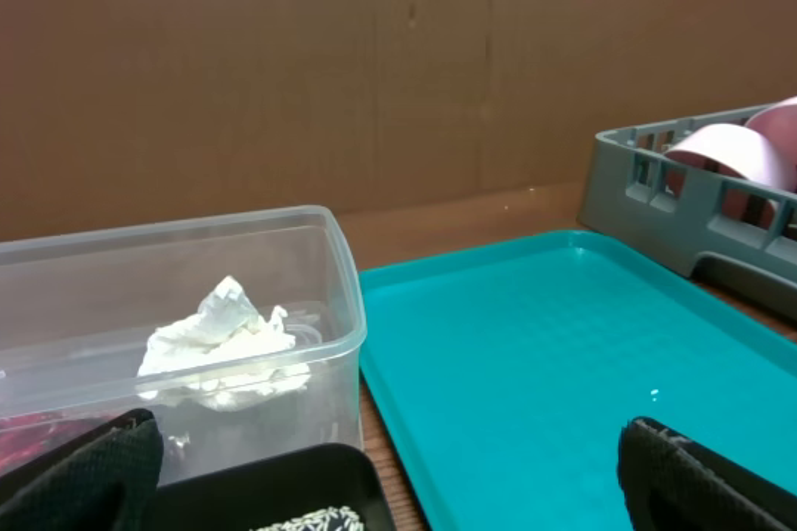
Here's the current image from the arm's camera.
In this image, the depth of the teal tray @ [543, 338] is roughly 0.383 m.
In the left-right direction, the teal tray is displaced from the claw by 0.120 m right.
